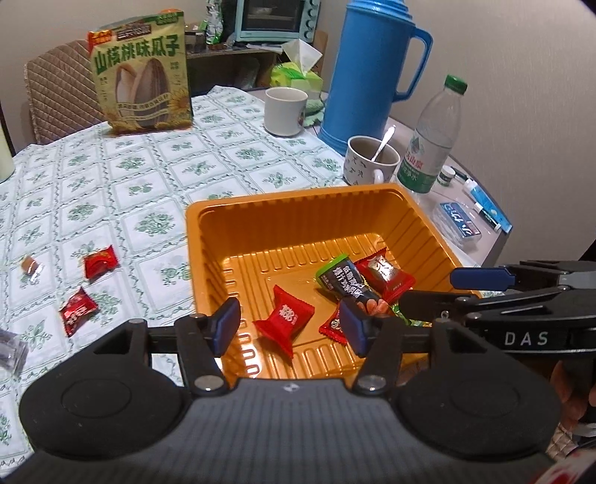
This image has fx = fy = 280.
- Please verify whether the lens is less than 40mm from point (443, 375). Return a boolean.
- false
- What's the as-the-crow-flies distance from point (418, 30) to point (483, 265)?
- approximately 416mm
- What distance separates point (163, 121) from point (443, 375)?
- approximately 590mm
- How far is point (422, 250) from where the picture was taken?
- approximately 308mm
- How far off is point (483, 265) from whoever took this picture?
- approximately 371mm
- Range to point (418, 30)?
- approximately 346mm
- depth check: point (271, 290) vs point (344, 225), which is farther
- point (344, 225)
